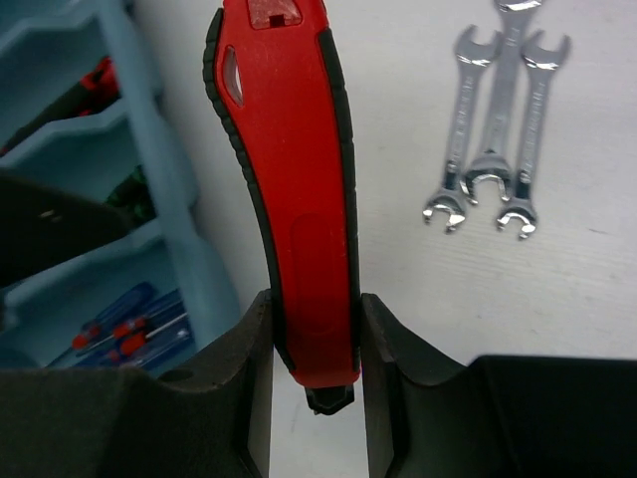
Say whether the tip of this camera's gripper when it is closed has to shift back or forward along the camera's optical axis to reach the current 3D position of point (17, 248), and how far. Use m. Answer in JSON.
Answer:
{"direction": "forward", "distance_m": 0.030}

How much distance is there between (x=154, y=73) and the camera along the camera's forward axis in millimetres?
376

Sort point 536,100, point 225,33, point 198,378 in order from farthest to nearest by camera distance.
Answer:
point 536,100 → point 225,33 → point 198,378

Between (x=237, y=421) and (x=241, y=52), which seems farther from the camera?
(x=241, y=52)

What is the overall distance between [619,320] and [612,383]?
0.869 feet

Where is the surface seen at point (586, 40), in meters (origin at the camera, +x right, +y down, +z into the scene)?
(0.183, -0.140, 0.269)

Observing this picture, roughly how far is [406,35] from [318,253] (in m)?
0.261

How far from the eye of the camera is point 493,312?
26.7 cm

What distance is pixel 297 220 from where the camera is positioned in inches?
5.00

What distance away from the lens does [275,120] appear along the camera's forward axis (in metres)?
0.117

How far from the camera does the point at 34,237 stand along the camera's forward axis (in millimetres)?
179

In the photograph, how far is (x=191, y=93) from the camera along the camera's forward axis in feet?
1.263

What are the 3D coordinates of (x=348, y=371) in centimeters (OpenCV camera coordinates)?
(1.0, 5.0, 15.0)

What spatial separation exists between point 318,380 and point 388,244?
6.45 inches

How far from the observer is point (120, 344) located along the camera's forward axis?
0.348m

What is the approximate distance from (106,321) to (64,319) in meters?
0.056

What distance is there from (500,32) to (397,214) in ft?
0.511

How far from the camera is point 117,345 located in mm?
349

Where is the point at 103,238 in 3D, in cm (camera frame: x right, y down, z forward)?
(-10.5, -0.1, 18.5)

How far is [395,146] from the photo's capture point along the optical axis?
30.6 centimetres

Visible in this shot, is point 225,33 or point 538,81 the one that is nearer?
point 225,33

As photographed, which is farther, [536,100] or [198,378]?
[536,100]

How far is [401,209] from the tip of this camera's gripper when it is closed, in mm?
169

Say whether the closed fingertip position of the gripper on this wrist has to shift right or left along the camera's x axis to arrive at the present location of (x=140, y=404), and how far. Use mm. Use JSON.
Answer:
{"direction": "left", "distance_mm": 18}

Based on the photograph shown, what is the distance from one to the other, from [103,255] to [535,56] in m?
0.357

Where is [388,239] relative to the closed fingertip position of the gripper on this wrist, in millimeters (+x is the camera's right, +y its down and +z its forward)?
(52, -25, 150)

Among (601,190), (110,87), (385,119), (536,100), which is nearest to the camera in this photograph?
(601,190)
